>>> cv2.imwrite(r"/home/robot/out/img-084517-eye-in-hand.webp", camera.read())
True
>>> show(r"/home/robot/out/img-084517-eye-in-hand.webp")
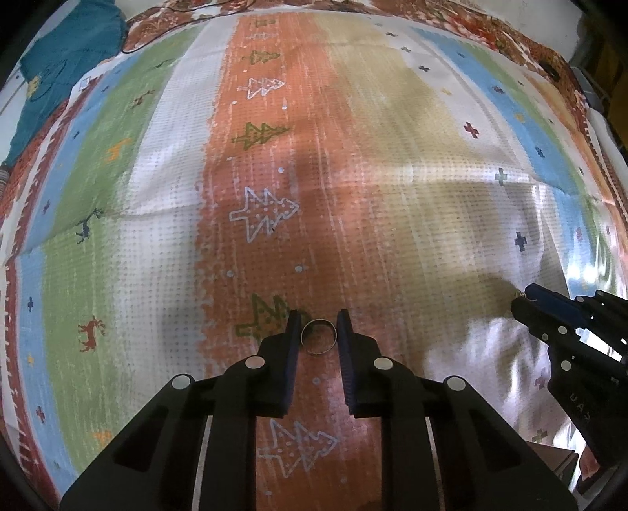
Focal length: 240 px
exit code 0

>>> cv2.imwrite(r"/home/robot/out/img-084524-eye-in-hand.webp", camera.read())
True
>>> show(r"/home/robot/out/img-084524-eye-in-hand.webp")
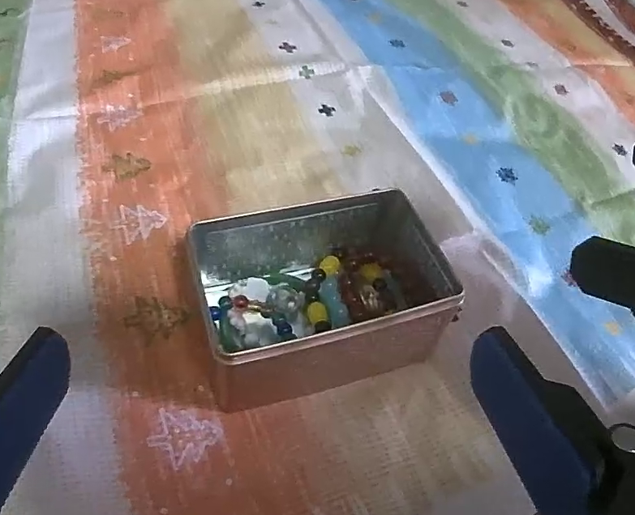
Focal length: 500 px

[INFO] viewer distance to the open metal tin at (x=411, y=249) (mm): 315
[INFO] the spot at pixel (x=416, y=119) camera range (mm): 473
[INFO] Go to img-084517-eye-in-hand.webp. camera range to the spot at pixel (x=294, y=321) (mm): 109
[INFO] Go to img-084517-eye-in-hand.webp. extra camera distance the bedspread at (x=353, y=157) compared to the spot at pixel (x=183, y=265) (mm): 27
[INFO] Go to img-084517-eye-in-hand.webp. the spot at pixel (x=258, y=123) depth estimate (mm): 160
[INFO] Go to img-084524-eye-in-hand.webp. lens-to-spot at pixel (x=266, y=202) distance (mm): 387
